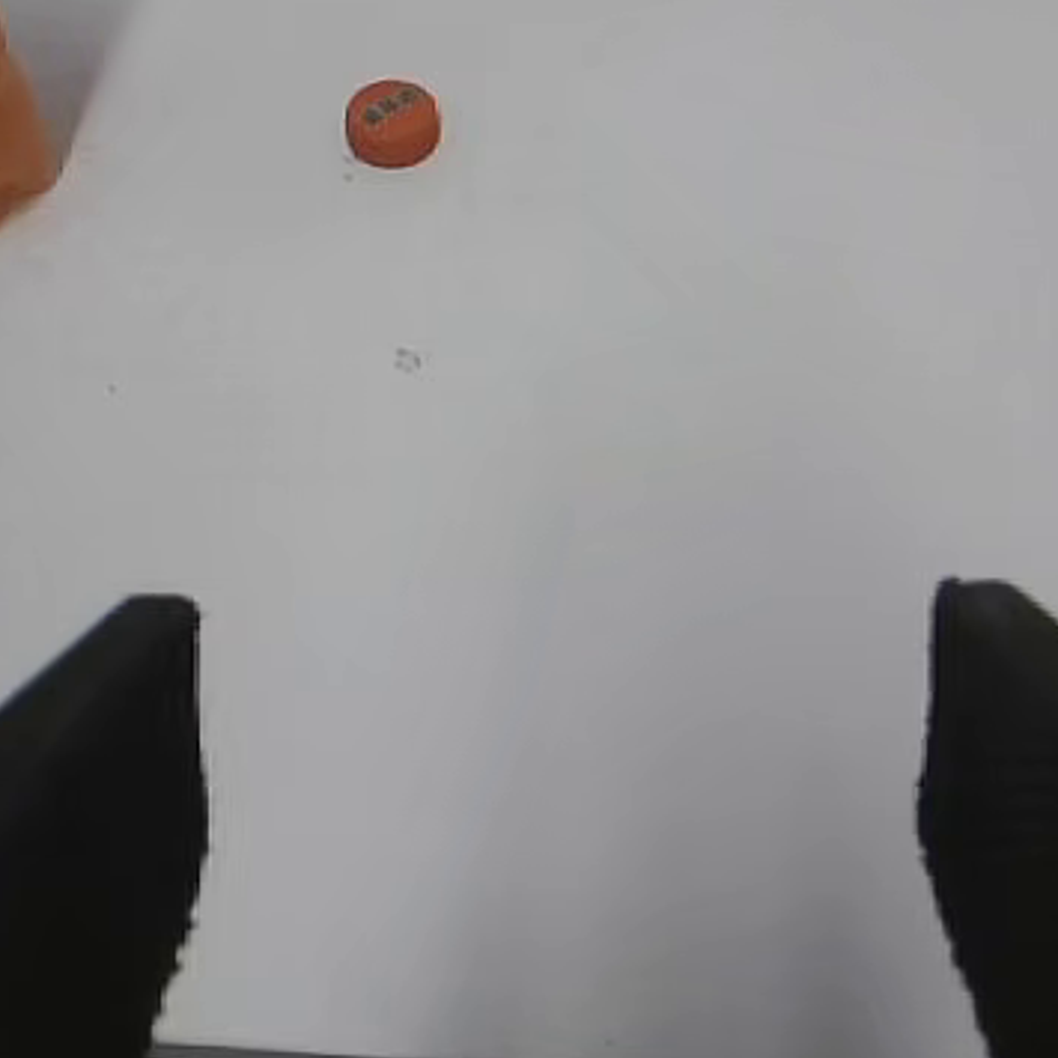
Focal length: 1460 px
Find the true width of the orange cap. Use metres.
0.028 metres
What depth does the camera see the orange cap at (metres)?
0.447 metres
